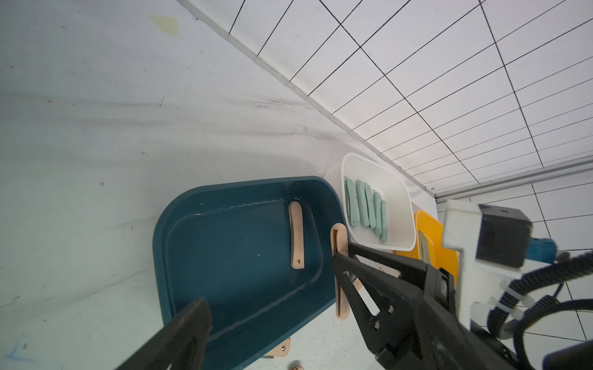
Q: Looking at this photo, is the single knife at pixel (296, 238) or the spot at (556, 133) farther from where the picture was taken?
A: the spot at (556, 133)
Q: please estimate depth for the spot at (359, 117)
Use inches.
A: 20.9 inches
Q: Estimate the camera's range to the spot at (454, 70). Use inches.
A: 15.7 inches
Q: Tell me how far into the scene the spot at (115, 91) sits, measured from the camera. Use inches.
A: 9.9 inches
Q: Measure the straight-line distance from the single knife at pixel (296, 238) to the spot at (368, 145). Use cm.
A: 39.3 centimetres
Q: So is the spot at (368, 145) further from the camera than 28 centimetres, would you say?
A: yes
